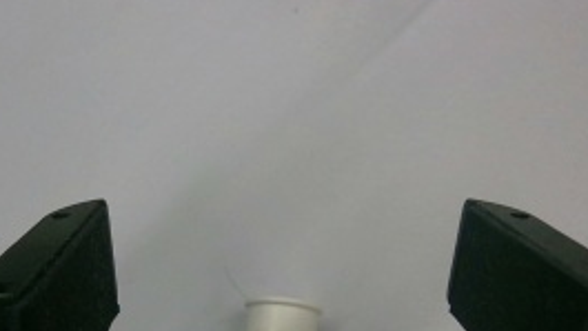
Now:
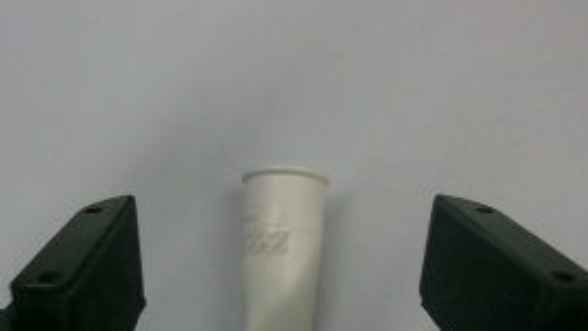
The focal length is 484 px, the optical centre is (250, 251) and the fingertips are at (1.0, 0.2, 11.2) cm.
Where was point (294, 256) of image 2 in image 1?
out of view
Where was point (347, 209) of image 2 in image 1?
out of view
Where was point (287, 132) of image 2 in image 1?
[287, 262]
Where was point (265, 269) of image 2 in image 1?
out of view
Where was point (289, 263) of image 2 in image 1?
out of view
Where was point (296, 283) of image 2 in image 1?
out of view
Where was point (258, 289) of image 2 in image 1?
out of view
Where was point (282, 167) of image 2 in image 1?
[281, 299]
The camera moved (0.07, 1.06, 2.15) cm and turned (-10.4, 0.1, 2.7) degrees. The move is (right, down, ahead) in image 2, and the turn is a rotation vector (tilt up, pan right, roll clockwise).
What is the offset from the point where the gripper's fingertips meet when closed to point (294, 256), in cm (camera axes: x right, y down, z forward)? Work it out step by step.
Same point in image 1: out of view, so can't triangulate
Depth ~ 14.1 cm
Right of the camera = (x - centre x) * depth / focal length = (294 - 250) * 14.1 / 484 = 1.3 cm
Down from the camera = (y - centre y) * depth / focal length = (256 - 251) * 14.1 / 484 = 0.1 cm
Offset = (right, down, depth) - fingertips = (1.3, 0.1, 14.1) - (1.0, 0.2, 11.2) = (0.3, -0.1, 2.9) cm
Between the fingers? no
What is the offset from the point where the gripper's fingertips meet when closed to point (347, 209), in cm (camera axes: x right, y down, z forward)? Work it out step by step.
Same point in image 1: out of view, so can't triangulate
Depth ~ 16.3 cm
Right of the camera = (x - centre x) * depth / focal length = (347 - 250) * 16.3 / 484 = 3.3 cm
Down from the camera = (y - centre y) * depth / focal length = (209 - 251) * 16.3 / 484 = -1.4 cm
Offset = (right, down, depth) - fingertips = (3.3, -1.4, 16.3) - (1.0, 0.2, 11.2) = (2.3, -1.6, 5.1) cm
Between the fingers? no
